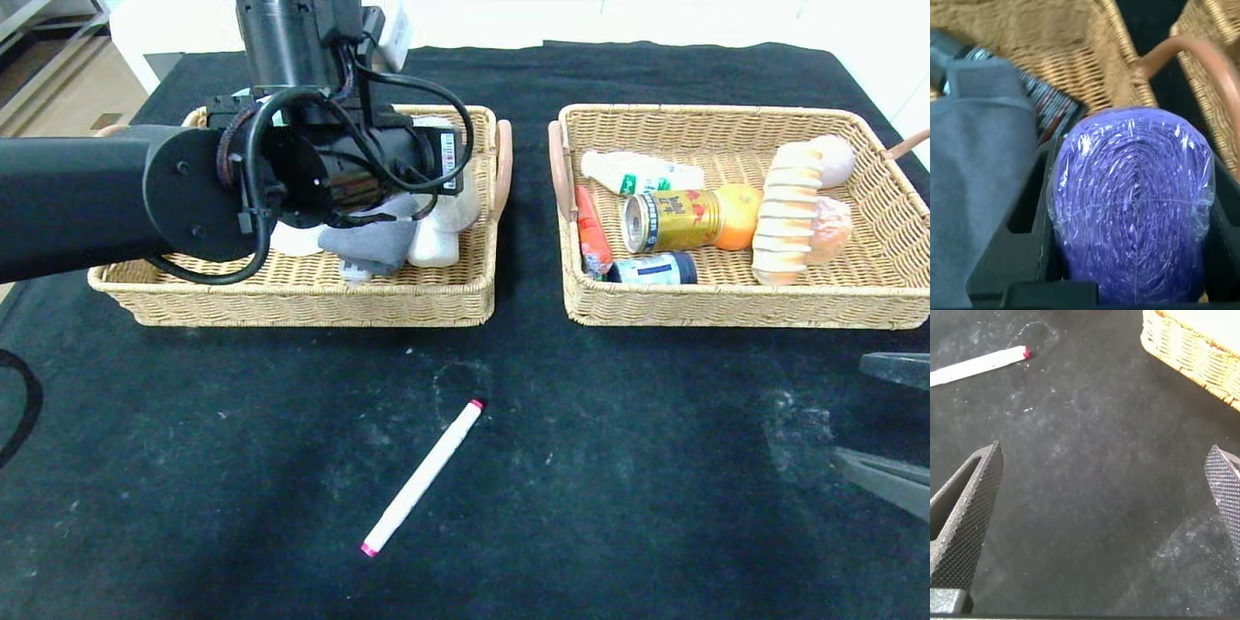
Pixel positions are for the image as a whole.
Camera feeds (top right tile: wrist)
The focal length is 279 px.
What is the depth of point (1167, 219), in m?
0.077
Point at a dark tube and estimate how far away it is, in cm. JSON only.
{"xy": [943, 56], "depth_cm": 19.7}
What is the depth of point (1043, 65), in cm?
26.4
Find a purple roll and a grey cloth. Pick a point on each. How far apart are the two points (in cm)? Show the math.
Purple roll: at (1131, 202), depth: about 7.5 cm
Grey cloth: at (964, 172), depth: about 17.9 cm
Offset across the image: about 9.5 cm
Depth offset = 17.9 - 7.5 = 10.4 cm
Total distance = sqrt(offset across the image^2 + depth offset^2) = sqrt(9.5^2 + 10.4^2) = 14.1 cm
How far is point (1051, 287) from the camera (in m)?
0.062
